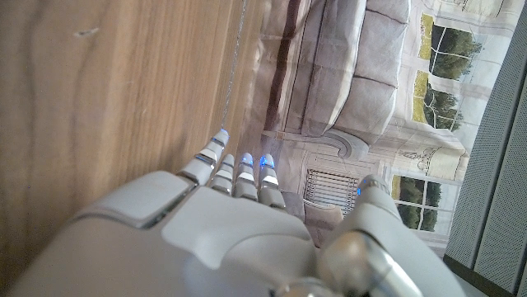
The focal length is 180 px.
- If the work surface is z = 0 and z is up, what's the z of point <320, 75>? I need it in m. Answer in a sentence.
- It's 0.207 m up.
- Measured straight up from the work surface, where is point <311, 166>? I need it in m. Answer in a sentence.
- It's 0.263 m up.
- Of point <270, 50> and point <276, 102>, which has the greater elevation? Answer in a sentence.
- It's point <276, 102>.
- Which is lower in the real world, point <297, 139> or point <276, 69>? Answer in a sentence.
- It's point <276, 69>.
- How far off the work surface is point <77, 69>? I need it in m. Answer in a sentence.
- Its height is 0.000 m.
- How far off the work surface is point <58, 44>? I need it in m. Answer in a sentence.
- Its height is 0.000 m.
